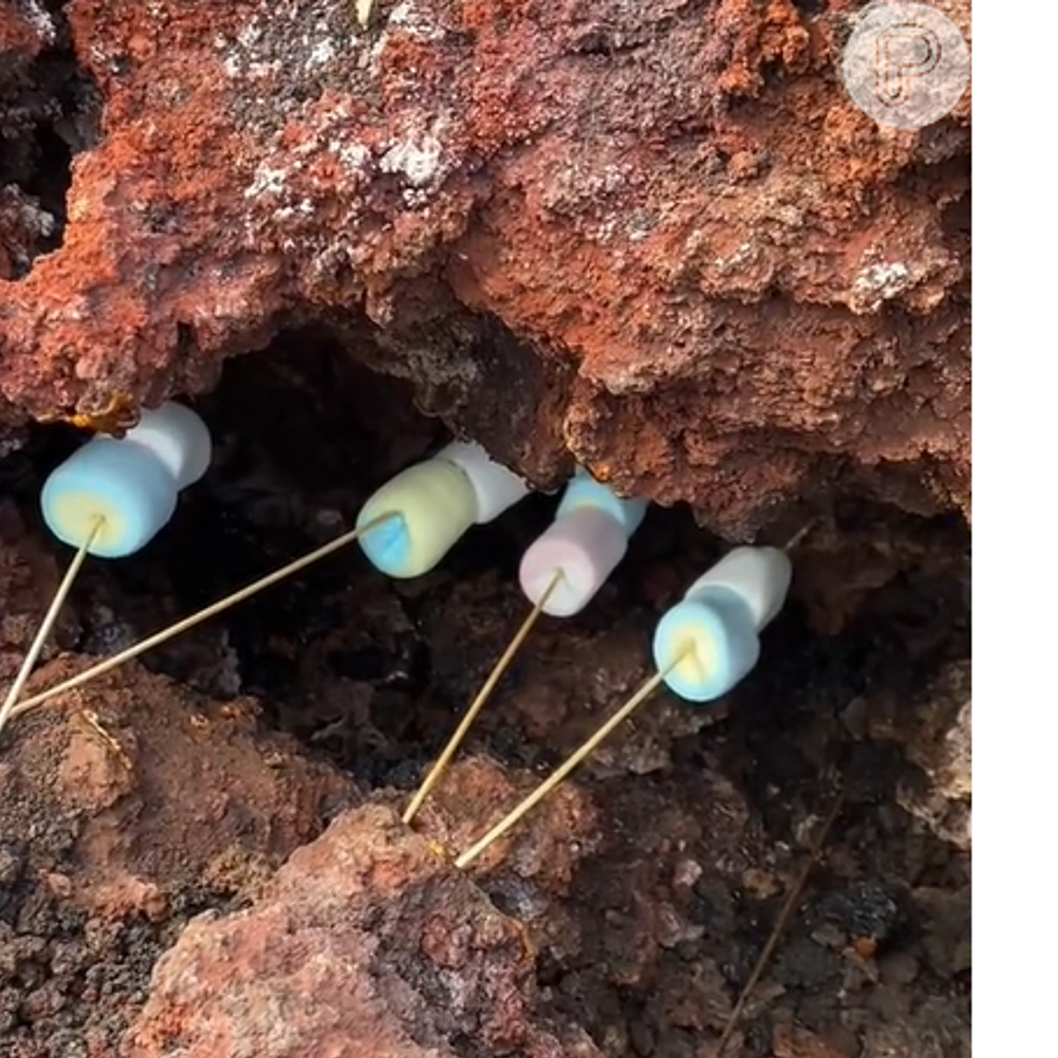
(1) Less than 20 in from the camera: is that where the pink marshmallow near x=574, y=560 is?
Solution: No
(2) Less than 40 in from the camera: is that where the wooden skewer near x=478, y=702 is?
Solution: Yes
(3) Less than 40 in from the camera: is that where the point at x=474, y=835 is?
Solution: Yes
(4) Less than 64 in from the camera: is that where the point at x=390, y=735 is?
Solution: Yes
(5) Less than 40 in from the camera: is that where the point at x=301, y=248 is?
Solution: Yes
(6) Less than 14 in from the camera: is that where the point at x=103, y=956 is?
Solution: No
